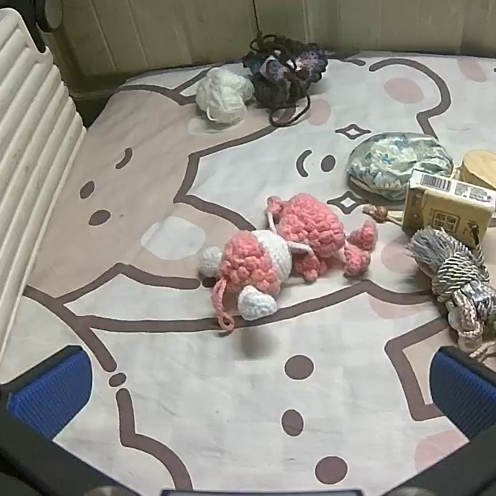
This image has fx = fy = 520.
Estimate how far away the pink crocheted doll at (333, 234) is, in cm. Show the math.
Actual span ≈ 7.9 cm
Endpoints: (285, 239), (376, 231)
Span in the image = √((376 − 285)² + (239 − 231)²) = 91 px
Distance = focal length × actual span ÷ span in the image = 520 × 7.9 ÷ 91 = 45.1 cm
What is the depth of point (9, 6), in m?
0.46
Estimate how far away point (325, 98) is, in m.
0.57
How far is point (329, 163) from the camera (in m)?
0.51
